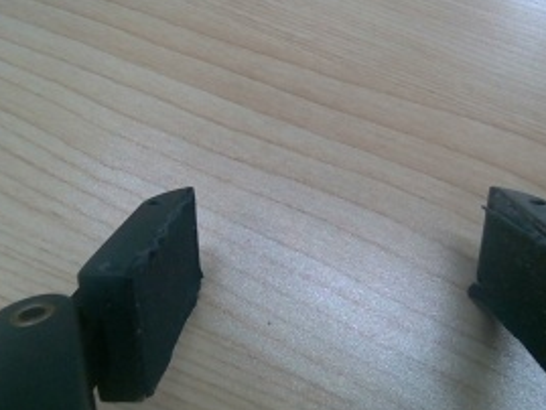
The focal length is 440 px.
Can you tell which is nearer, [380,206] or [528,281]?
[528,281]

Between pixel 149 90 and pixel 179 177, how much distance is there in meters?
0.035

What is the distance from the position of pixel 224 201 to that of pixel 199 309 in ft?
0.094

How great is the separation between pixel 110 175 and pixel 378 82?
84 mm

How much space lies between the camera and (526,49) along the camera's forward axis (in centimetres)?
13.8

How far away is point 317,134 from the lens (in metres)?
0.127

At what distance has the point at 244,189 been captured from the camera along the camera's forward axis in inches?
4.72

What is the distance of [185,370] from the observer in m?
0.100

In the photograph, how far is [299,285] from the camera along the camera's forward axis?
0.107 meters

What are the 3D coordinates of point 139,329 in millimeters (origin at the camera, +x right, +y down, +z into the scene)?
(-19, 18, 66)

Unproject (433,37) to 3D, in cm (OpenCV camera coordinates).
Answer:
(5.4, -5.6, 14.3)

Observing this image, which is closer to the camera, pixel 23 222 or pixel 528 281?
pixel 528 281

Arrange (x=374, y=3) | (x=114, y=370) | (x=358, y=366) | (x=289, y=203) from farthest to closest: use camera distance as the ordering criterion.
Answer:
(x=374, y=3), (x=289, y=203), (x=358, y=366), (x=114, y=370)

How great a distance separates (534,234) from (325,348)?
1.98 inches

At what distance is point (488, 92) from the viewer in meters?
0.130

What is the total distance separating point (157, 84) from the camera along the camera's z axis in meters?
0.140

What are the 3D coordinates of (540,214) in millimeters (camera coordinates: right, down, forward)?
(47, 2, 74)

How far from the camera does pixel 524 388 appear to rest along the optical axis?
0.092m

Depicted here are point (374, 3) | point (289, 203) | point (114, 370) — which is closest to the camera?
point (114, 370)

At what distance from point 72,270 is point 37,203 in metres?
0.023

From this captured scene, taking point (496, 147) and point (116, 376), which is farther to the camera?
point (496, 147)

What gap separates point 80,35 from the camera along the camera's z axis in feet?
0.500
